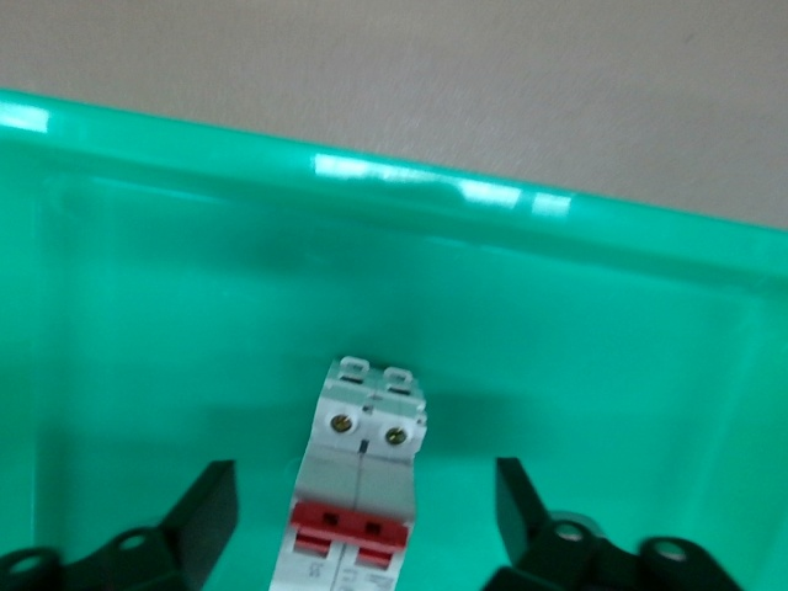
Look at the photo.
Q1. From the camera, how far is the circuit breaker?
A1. 13.5 cm

